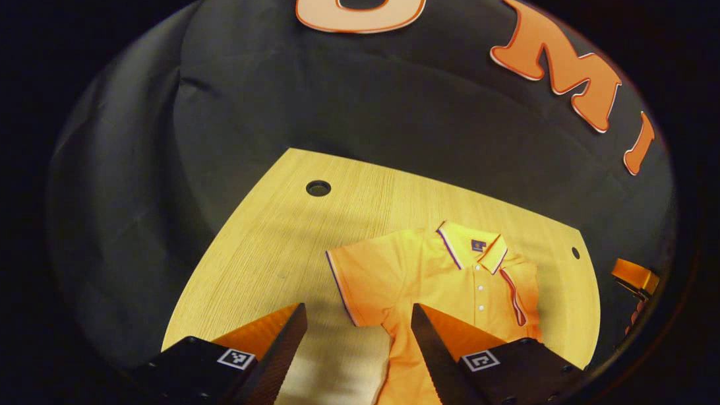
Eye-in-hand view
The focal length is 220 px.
Q: Camera distance of the spot at column 254, row 72, in cm? No need to be exact.
A: about 37 cm
Q: Camera distance of the spot at column 210, row 104, in cm? No need to be exact.
A: about 40 cm
Q: Camera distance of the spot at column 247, row 109, in cm? No need to be exact.
A: about 45 cm
Q: Camera distance of the spot at column 509, row 126, in cm? No need to be exact.
A: about 35 cm
Q: Camera distance of the spot at column 289, row 289, in cm? No need to be exact.
A: about 29 cm
